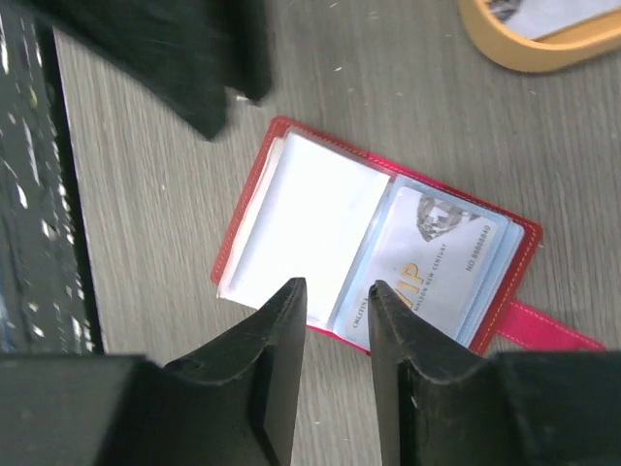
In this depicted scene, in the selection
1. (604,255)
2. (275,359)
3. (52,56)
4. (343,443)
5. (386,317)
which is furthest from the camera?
(52,56)

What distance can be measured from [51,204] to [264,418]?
0.867 ft

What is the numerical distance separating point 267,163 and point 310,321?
0.092 metres

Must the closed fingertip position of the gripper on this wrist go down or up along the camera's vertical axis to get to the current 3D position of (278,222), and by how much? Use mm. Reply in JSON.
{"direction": "up", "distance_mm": 25}

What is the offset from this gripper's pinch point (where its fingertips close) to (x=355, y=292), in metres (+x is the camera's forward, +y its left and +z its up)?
(0.075, -0.016, -0.012)

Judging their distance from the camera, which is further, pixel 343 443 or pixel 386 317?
pixel 343 443

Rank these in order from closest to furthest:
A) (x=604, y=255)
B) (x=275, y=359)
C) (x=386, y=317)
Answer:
(x=275, y=359) < (x=386, y=317) < (x=604, y=255)

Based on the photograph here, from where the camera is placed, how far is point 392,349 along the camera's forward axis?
8.6 centimetres

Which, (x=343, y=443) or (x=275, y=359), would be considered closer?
(x=275, y=359)

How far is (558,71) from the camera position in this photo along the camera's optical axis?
8.04 inches

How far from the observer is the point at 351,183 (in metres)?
0.223

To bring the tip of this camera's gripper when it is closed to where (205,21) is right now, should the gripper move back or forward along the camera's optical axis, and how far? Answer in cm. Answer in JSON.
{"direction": "back", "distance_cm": 4.2}

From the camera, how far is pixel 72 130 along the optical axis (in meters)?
0.272

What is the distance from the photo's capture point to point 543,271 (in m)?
0.212

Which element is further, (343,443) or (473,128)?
(343,443)

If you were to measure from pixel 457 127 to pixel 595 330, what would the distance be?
130 millimetres

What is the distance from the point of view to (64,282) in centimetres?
28.1

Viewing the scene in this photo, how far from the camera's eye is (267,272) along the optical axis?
235 millimetres

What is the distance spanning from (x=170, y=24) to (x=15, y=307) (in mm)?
259

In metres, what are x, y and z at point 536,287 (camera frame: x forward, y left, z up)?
(0.214, -0.120, -0.029)

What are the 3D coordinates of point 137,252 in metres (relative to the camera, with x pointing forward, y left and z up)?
(0.267, 0.106, -0.012)

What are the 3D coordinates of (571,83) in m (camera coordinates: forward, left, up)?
(0.203, -0.133, 0.076)

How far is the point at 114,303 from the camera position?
0.274 m

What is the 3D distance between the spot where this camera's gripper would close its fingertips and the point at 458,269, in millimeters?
92

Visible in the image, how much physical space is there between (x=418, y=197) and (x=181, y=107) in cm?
12.9

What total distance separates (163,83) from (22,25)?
220 millimetres

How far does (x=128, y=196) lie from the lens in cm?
26.6
